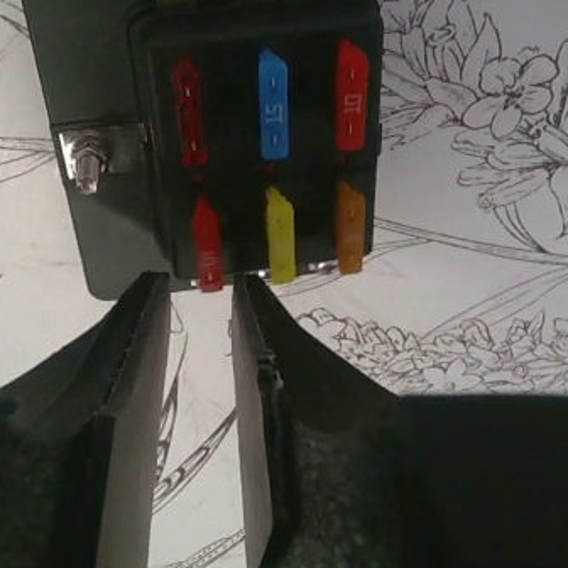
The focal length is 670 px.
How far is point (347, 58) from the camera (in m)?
0.123
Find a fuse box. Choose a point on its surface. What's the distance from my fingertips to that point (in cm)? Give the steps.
Where the fingertips would meet: pixel (184, 289), depth ≈ 14.9 cm
Fuse box: pixel (205, 120), depth ≈ 13.0 cm
Ahead = object depth − fingertip depth = 13.0 − 14.9 = -1.9 cm
Right of the fingertips ≈ 0.5 cm
Down from the fingertips ≈ -3.5 cm
Distance = √(ahead² + right² + down²) = √((-1.9)² + 0.5² + (-3.5)²) = 4.0 cm
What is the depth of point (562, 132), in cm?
16.4
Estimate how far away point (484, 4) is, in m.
0.145
